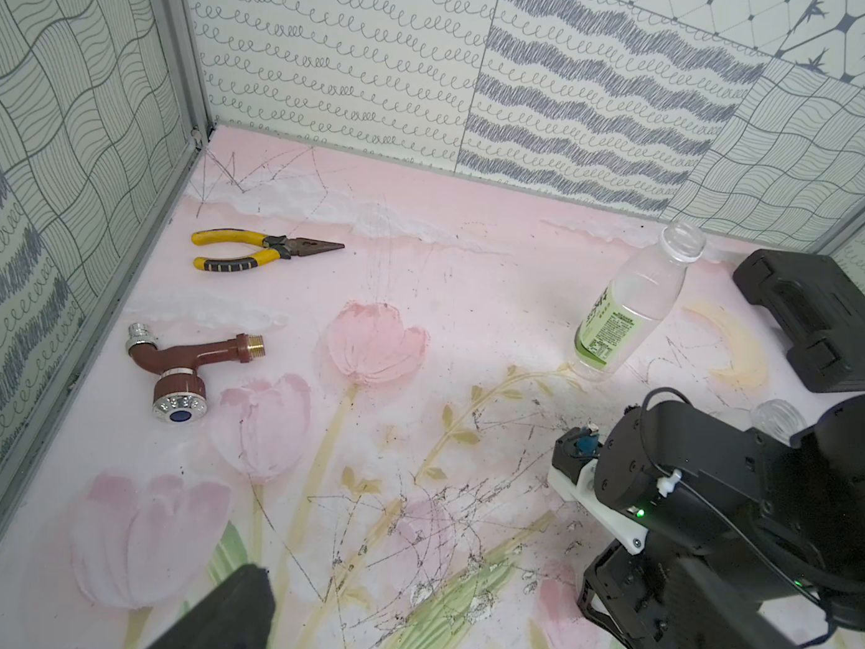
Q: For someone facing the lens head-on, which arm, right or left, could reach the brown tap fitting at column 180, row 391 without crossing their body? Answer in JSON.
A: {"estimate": "right"}
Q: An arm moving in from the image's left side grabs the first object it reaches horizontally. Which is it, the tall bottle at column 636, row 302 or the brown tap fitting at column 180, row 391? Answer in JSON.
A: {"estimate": "the brown tap fitting"}
